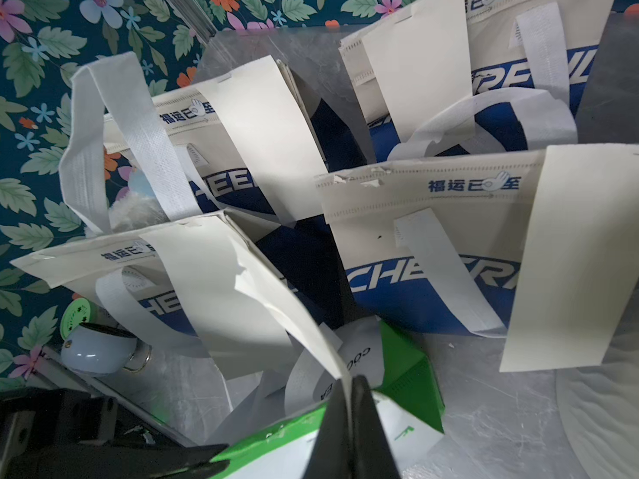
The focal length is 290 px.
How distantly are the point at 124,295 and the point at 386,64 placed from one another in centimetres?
26.7

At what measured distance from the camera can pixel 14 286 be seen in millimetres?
561

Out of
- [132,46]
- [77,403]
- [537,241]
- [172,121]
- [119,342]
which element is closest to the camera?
[537,241]

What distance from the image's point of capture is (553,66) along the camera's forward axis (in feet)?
0.702

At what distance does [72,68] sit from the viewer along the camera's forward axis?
55.0 centimetres

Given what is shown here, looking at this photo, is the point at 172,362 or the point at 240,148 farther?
the point at 172,362

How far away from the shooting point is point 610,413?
20.0 centimetres

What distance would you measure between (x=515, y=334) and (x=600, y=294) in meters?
0.052

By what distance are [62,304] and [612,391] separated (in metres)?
0.841

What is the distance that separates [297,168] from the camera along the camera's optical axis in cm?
25.8

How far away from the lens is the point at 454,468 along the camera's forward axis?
1.053 feet

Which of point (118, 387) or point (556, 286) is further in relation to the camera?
point (118, 387)

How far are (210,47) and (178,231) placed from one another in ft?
2.217

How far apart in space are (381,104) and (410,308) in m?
0.173

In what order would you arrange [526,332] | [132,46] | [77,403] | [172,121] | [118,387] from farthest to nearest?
[132,46] > [118,387] > [172,121] > [77,403] > [526,332]

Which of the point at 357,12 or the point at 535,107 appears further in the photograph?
the point at 357,12

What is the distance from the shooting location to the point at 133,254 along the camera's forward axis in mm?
237

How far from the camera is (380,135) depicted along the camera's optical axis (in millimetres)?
273

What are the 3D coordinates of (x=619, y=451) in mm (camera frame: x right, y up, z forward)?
(210, -139, 191)

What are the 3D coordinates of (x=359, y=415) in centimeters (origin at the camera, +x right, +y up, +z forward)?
(1.0, -4.1, 7.4)

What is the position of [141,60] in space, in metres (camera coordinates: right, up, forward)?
(-0.380, 0.362, 0.645)

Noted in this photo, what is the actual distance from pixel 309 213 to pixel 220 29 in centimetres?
66.6

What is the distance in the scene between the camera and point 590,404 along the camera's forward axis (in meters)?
0.226
